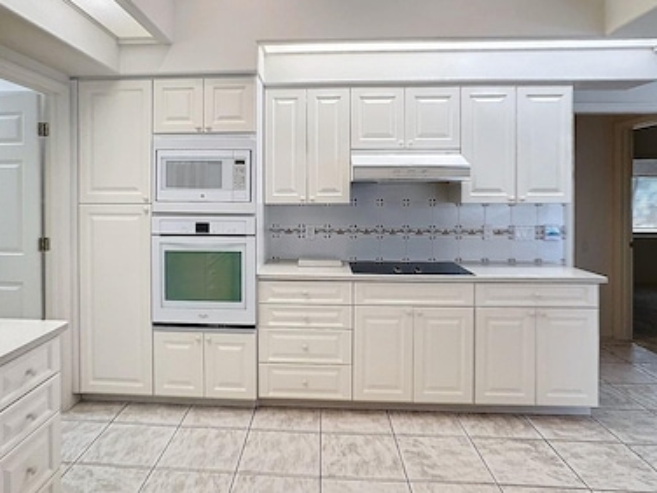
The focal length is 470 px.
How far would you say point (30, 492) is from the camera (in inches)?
67.4

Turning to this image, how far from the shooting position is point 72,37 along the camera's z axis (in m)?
2.21

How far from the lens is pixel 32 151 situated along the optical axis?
2897 mm

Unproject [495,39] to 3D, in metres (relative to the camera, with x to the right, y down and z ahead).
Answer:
(1.00, -1.27, 2.83)

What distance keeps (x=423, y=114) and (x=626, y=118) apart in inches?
100

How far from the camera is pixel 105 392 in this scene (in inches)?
126

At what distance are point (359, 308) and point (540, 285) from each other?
117cm

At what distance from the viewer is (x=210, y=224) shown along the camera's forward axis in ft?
10.0

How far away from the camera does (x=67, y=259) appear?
3023 millimetres

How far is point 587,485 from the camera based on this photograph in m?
2.61

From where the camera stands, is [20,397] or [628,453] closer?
[20,397]

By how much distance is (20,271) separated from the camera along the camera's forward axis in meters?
2.93

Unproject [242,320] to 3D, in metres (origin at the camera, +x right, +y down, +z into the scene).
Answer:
(-0.59, 0.47, 3.15)

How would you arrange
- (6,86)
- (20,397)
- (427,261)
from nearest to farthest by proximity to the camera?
(20,397)
(6,86)
(427,261)

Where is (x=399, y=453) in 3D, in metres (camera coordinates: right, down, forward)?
(0.37, 1.12, 2.81)

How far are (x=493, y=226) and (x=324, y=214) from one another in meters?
1.31

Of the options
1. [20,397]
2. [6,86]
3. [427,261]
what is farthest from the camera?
[427,261]

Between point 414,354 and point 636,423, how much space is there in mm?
1420

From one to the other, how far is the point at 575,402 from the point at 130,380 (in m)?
2.89

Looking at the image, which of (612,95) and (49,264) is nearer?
(49,264)

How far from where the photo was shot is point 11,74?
2364mm

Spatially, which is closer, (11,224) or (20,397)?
(20,397)

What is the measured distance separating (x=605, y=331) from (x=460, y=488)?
10.8 ft
